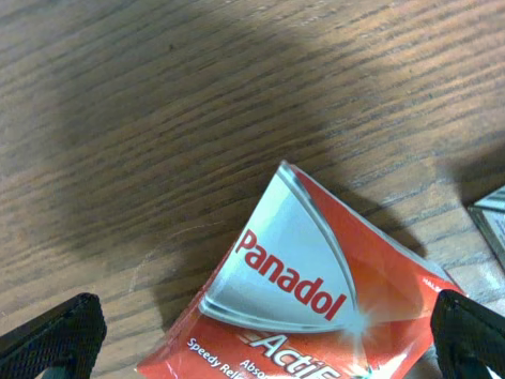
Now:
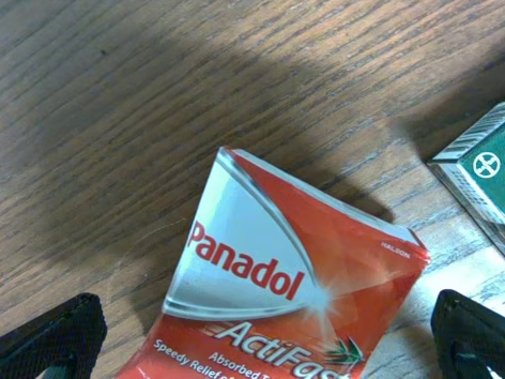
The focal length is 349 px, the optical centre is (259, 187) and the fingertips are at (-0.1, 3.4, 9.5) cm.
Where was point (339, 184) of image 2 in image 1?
[379, 213]
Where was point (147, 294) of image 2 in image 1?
[171, 289]
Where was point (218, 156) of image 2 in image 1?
[280, 170]
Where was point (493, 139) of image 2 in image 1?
out of view
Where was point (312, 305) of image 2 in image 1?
[349, 329]
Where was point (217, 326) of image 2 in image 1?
[253, 334]
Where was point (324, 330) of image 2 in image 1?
[356, 354]
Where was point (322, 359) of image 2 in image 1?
out of view
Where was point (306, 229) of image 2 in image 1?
[355, 255]
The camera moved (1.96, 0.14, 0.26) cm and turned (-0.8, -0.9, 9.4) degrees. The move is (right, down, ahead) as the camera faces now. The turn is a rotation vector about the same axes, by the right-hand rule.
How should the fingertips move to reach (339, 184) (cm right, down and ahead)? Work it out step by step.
In image 1: (379, 213)
Lens distortion: small
With the camera's turn undone = (379, 213) rotated by (0.8, 0.9, -9.4) degrees = (387, 188)
Parallax in x = 387 - 339 = 48 px
Pixels from centre = 387 - 259 = 128 px
Depth = (focal length × move right - pixels from centre × move ahead) / parallax = (349 × 1.96 - 128 × 0.26) / 48 = (684.04 - 33.28) / 48 = 650.76 / 48 = 13.6 cm
Right of the camera = (x - centre x) × depth / focal length = (339 - 259) × 13.6 / 349 = 3.1 cm
Down from the camera = (y - centre y) × depth / focal length = (184 - 187) × 13.6 / 349 = -0.1 cm
From the fingertips = (right, down, depth) - fingertips = (3.1, -0.1, 13.6) - (-0.1, 3.4, 9.5) = (3.2, -3.5, 4.1) cm
Between the fingers? no
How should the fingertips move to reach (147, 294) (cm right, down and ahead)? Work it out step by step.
In image 1: (171, 289)
Lens distortion: small
With the camera's turn undone = (171, 289) rotated by (0.8, 0.9, -9.4) degrees = (194, 296)
Parallax in x = 194 - 147 = 47 px
Pixels from centre = 194 - 259 = -65 px
Depth = (focal length × move right - pixels from centre × move ahead) / parallax = (349 × 1.96 - (-65) × 0.26) / 47 = (684.04 - (-16.9)) / 47 = 700.94 / 47 = 14.9 cm
Right of the camera = (x - centre x) × depth / focal length = (147 - 259) × 14.9 / 349 = -4.8 cm
Down from the camera = (y - centre y) × depth / focal length = (294 - 187) × 14.9 / 349 = 4.6 cm
From the fingertips = (right, down, depth) - fingertips = (-4.8, 4.6, 14.9) - (-0.1, 3.4, 9.5) = (-4.7, 1.2, 5.4) cm
Between the fingers? no
